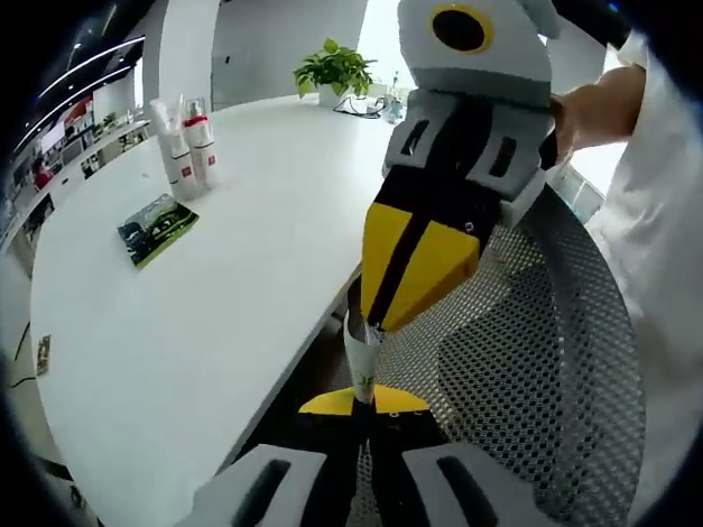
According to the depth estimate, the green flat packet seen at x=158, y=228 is 255 millimetres from the camera.
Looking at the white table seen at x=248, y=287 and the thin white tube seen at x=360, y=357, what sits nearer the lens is the thin white tube.
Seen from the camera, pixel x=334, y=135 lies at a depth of 598 millimetres.
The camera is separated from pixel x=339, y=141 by 550 millimetres.
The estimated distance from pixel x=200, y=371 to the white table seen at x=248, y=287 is 96 millimetres.
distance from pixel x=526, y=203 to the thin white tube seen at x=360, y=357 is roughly 92 millimetres
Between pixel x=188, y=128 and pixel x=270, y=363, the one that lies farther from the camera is pixel x=188, y=128.
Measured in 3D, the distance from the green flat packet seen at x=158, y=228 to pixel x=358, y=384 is 342 millimetres.
